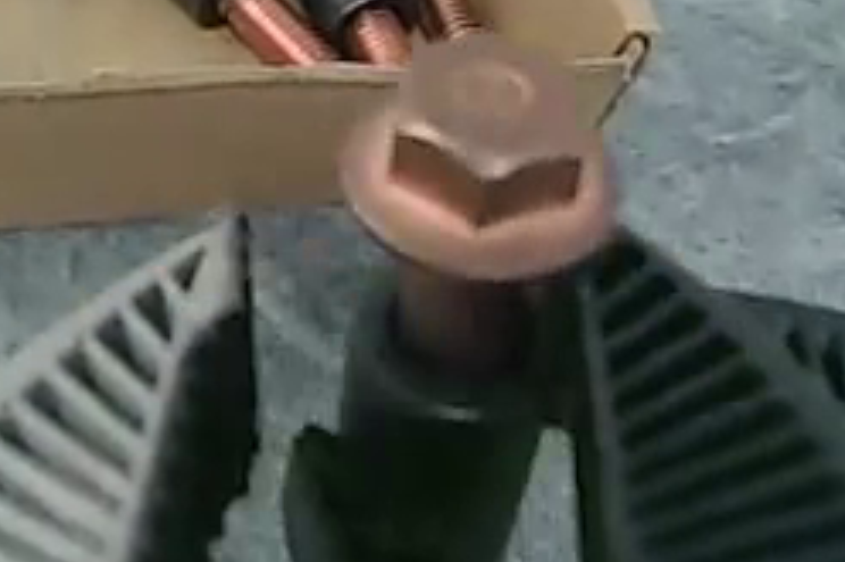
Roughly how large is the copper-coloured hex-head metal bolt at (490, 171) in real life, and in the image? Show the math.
True span ~ 2.1 cm
Endpoints: (400, 293), (564, 71)
Apparent span = sqrt((564 - 400)**2 + (293 - 71)**2) = 276 px
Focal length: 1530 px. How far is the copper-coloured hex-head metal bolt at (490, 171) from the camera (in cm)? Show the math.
Depth = focal length * true span / apparent span = 1530 * 2.1 / 276 = 11.6 cm
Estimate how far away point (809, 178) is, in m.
0.26
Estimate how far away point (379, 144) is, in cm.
11.5
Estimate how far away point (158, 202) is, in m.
0.23
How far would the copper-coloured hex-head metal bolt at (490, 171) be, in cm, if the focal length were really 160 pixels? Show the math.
Depth = focal length * true span / apparent span = 160 * 2.1 / 276 = 1.2 cm
